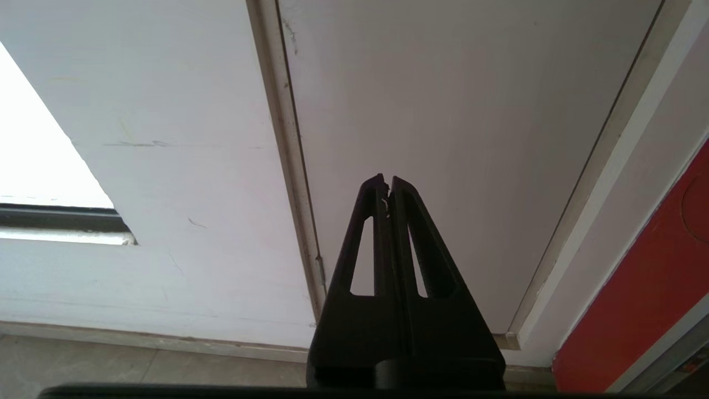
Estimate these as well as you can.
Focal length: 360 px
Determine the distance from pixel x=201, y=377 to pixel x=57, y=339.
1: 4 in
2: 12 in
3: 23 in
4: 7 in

3

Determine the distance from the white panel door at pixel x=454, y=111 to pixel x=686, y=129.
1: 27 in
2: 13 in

2

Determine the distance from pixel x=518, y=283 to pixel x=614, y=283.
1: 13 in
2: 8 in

2

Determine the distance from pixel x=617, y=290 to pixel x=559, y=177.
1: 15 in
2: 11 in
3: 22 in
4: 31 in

2

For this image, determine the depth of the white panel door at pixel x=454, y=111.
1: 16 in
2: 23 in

2

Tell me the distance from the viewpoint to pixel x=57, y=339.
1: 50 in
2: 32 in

1

